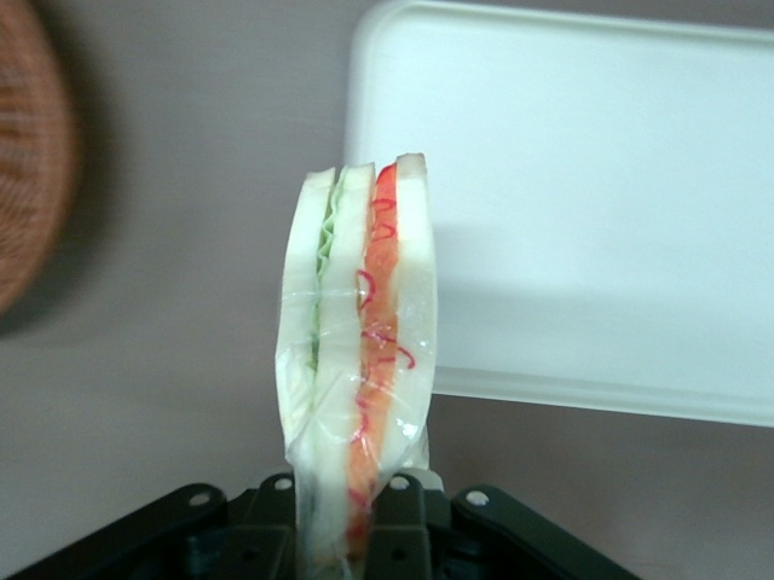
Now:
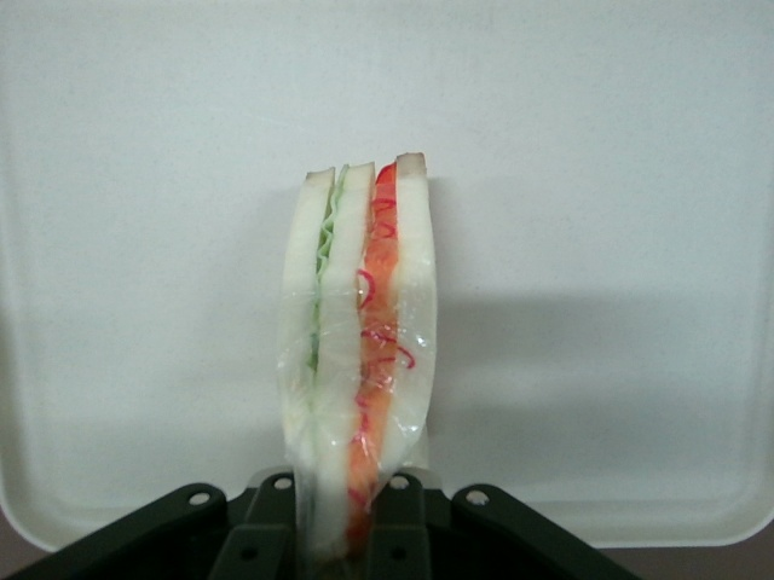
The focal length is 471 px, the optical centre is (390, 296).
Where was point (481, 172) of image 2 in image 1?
[683, 169]
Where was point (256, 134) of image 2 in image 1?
[543, 128]
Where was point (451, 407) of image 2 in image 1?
[631, 321]
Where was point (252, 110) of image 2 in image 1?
[543, 112]
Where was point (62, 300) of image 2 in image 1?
hidden
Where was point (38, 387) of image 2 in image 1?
hidden
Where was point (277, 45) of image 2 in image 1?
[569, 71]
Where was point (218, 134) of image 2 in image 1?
[518, 125]
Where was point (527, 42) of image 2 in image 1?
[733, 87]
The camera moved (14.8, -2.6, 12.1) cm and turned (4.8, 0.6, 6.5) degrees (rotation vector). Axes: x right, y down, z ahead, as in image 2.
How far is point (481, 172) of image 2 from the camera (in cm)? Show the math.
In image 1: (683, 169)
Lens distortion: small
Without the rotation = (683, 169) rotated by (-4.8, -0.6, -6.5) degrees = (656, 180)
Disparity in x = 656 − 481 = 175 px
Pixels from centre = 656 − 390 = 266 px
Depth = (focal length × move right − pixels from centre × move ahead) / disparity = (471 × 14.8 − 266 × 12.1) / 175 = (6970.8 − 3218.6) / 175 = 3752.2 / 175 = 21.4 cm
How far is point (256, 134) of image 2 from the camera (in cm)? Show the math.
In image 1: (543, 128)
Lens distortion: small
Without the rotation = (543, 128) rotated by (-4.8, -0.6, -6.5) degrees = (516, 156)
Disparity in x = 516 − 256 = 260 px
Pixels from centre = 516 − 390 = 126 px
Depth = (focal length × move right − pixels from centre × move ahead) / disparity = (471 × 14.8 − 126 × 12.1) / 260 = (6970.8 − 1524.6) / 260 = 5446.2 / 260 = 20.9 cm
